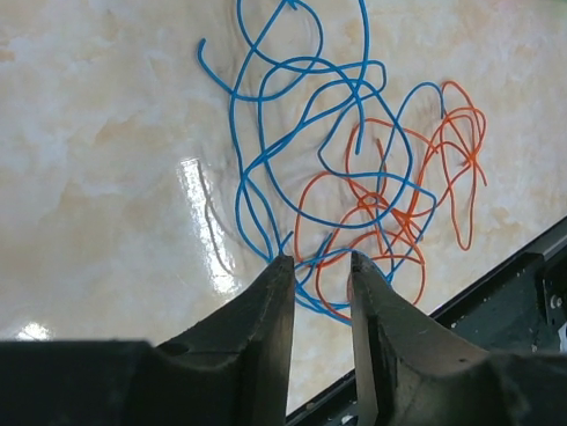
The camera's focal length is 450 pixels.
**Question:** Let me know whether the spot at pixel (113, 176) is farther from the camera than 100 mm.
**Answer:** Yes.

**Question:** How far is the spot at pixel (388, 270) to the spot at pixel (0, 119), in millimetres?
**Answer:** Roughly 232 mm.

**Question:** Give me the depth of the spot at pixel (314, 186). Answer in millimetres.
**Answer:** Roughly 266 mm.

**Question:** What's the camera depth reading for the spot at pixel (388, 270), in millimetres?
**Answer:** Roughly 306 mm.

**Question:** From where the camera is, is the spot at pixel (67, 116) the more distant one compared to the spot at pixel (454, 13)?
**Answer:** No.

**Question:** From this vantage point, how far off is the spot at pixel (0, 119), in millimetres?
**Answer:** Roughly 180 mm.

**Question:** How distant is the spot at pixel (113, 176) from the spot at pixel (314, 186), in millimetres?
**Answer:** Roughly 111 mm.

